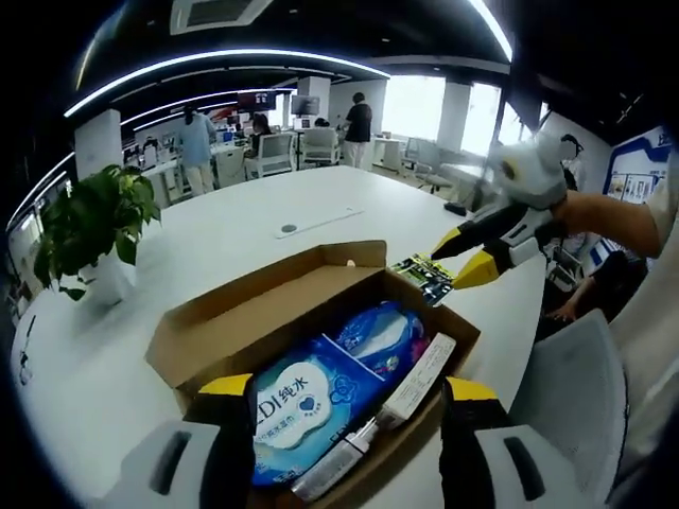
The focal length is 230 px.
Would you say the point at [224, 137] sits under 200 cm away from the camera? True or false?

false

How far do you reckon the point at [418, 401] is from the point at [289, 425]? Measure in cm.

around 13 cm

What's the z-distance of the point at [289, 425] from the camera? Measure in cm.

around 17 cm

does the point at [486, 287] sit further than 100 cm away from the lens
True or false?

false

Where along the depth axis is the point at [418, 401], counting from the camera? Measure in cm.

around 18 cm

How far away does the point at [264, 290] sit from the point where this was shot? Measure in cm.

around 35 cm

